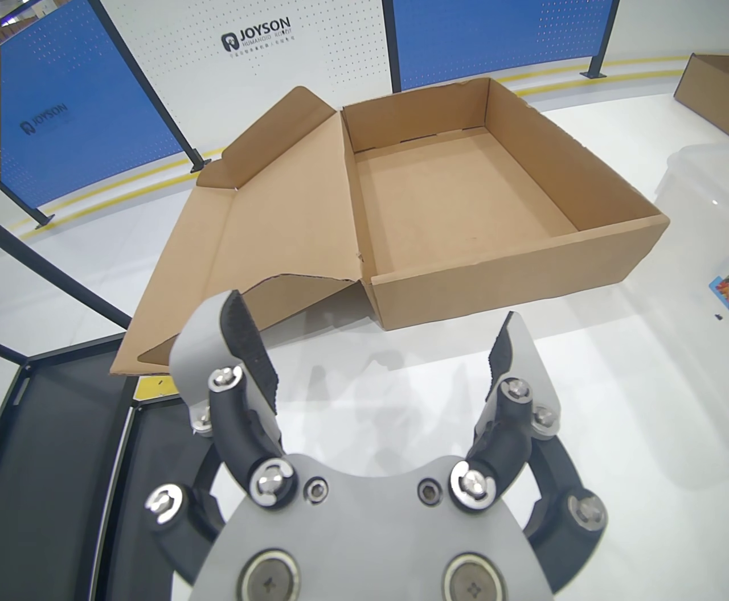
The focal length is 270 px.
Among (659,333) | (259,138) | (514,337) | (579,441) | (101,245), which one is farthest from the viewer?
(101,245)

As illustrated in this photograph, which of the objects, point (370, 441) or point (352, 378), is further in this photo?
point (352, 378)

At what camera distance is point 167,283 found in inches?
11.91

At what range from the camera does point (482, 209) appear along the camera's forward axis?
11.58 inches

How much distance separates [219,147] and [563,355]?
222.6 centimetres

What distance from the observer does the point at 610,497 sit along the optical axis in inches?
5.63

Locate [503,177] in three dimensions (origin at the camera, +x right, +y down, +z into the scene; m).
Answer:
(0.164, -0.149, 0.319)

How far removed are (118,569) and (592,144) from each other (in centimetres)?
64.2

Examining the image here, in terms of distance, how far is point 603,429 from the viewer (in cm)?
16.2

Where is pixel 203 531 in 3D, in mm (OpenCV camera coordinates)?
(-40, 57, 63)

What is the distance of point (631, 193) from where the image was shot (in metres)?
0.190

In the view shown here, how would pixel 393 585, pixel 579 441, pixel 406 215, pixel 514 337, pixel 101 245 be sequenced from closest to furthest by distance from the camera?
pixel 393 585 → pixel 514 337 → pixel 579 441 → pixel 406 215 → pixel 101 245

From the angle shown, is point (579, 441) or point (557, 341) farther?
point (557, 341)

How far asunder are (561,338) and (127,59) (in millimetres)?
2139

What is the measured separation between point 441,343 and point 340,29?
2.033 meters

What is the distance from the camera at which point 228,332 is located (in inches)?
3.59

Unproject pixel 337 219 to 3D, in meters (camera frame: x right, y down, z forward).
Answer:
(-0.024, -0.071, 0.232)

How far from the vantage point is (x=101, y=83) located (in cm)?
130.6

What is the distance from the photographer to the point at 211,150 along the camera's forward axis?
69.88 inches

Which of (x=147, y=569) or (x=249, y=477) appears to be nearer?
(x=249, y=477)

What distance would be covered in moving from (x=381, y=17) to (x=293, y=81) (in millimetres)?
620

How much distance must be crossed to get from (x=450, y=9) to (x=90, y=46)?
191.8 cm

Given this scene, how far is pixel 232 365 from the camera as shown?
9.1cm
